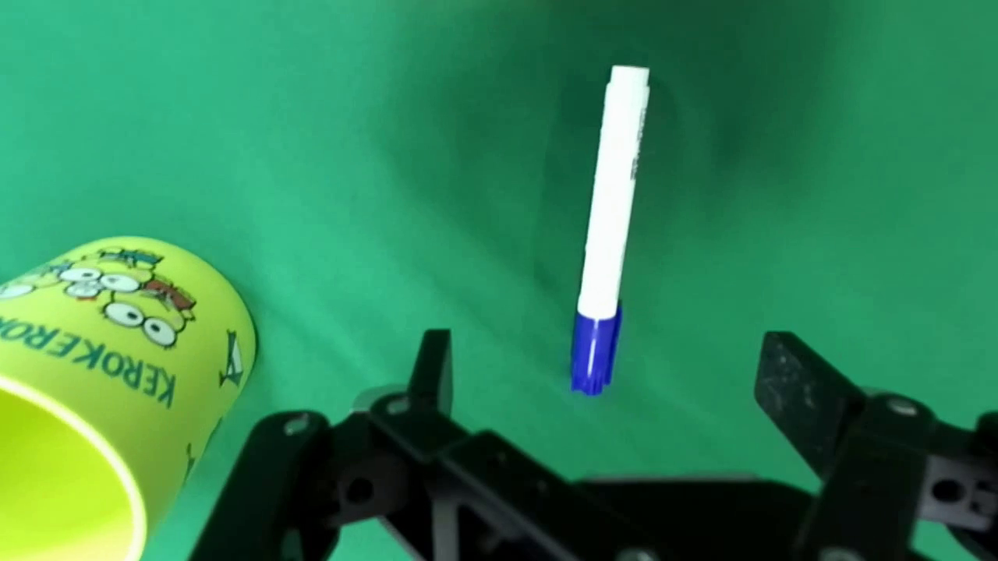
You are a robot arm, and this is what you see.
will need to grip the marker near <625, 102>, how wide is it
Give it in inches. 0.6 inches
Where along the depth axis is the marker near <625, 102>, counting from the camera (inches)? 7.8 inches
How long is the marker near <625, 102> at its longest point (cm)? 13.1 centimetres
